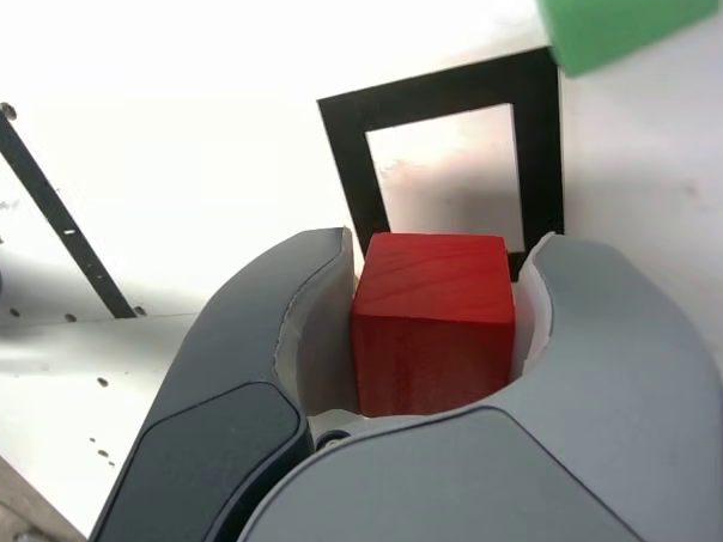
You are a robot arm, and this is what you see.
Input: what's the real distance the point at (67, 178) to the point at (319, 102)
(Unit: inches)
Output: 6.2 in
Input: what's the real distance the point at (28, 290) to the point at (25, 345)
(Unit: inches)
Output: 2.7 in
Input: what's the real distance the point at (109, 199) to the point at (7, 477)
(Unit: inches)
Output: 124.2 in
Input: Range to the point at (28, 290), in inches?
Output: 12.6 in
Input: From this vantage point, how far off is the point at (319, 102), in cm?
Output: 20.5 cm
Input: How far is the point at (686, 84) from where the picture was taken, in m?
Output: 0.174 m
